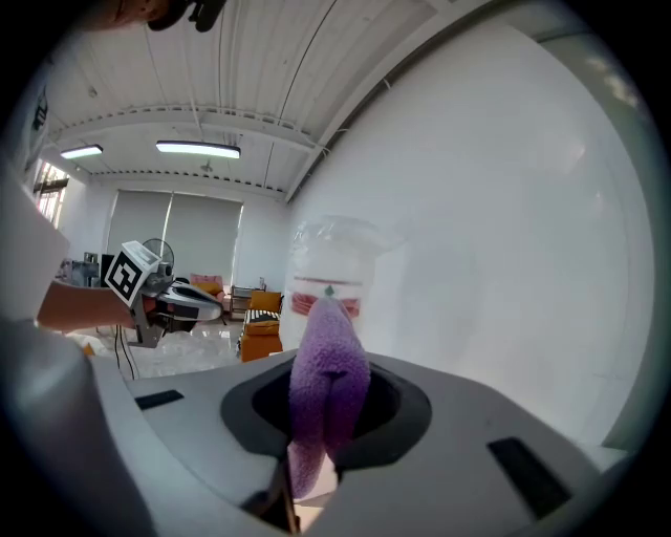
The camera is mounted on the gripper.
### At what distance from the camera does point (x=395, y=164) appear?
30.9 inches.

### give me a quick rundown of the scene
Wide fisheye view from a gripper holding a soft item, inside a bright room with white walls and ceiling lights. A clear plastic bag sits just ahead, and on the left an arm is next to another device carrying a black and white square marker. Farther back there are window blinds, a fan and some orange furniture.

### Let me know the depth of the point near (x=333, y=276).
15.6 inches.

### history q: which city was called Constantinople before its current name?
Istanbul was formerly called Constantinople.

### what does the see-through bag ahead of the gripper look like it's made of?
It looks like thin clear plastic.

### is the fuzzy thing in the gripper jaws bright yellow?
No, the fuzzy thing in the jaws is purple.

### What's the depth of point (x=360, y=373) in this frame?
2.6 inches.

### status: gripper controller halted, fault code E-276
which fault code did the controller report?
It reported fault code E-276.

